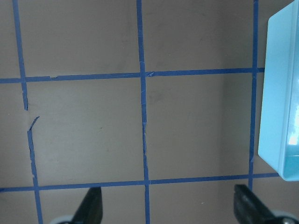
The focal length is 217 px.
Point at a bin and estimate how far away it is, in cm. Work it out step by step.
Pixel: (273, 93)
Edge pixels: (278, 12), (278, 173)
Span in the image = 173 − 12 = 161 px
True span ≈ 30.3 cm
Distance from the camera = focal length × true span ÷ span in the image = 217 × 30.3 ÷ 161 = 40.8 cm
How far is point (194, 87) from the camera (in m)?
0.46
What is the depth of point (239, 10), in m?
0.44
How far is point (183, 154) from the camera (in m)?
0.48
